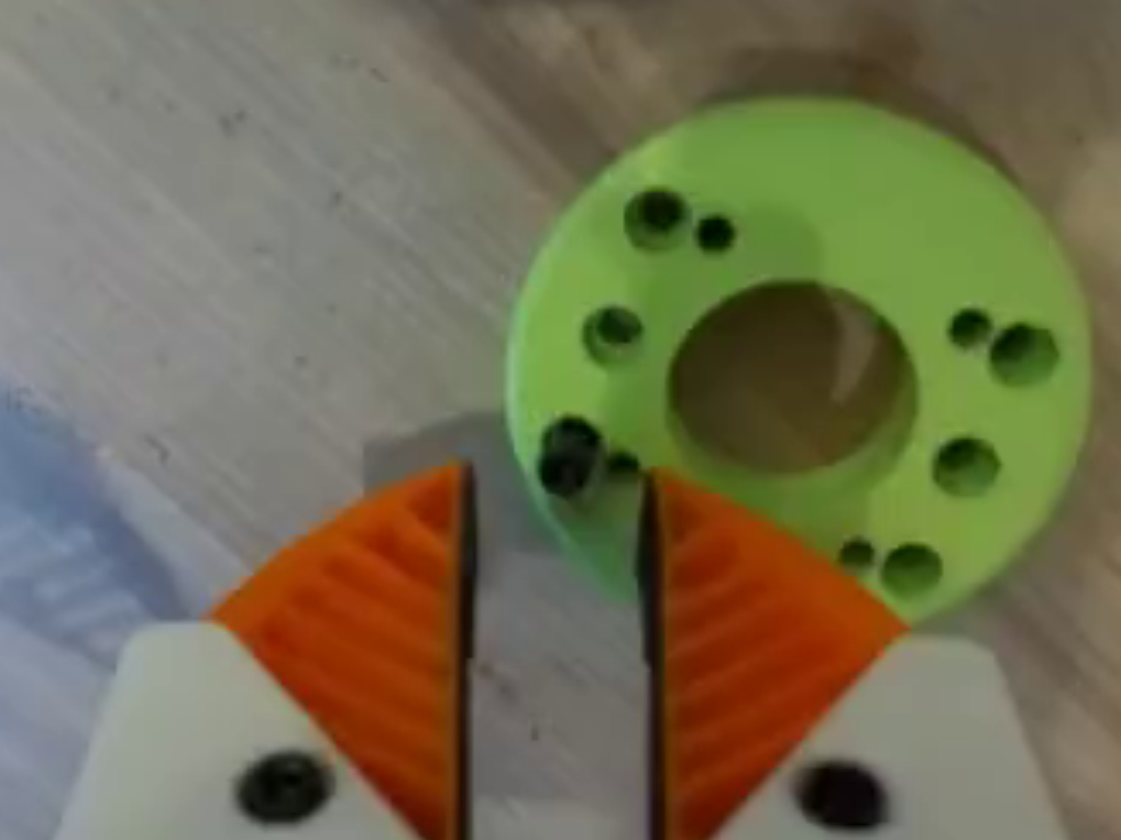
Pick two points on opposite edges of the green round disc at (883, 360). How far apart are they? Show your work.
Actual size ≈ 8.6 cm
Endpoints: (515, 321), (1088, 382)
Size in pixels = √((1088 − 515)² + (382 − 321)²) = 576 px
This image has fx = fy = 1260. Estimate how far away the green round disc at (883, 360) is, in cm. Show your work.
Distance = focal length × actual size / size in pixels = 1260 × 8.6 / 576 = 18.8 cm
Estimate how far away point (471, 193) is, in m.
0.21
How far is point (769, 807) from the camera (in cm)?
13.9
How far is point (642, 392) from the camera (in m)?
0.20
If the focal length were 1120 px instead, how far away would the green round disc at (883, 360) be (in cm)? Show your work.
Distance = focal length × actual size / size in pixels = 1120 × 8.6 / 576 = 16.7 cm
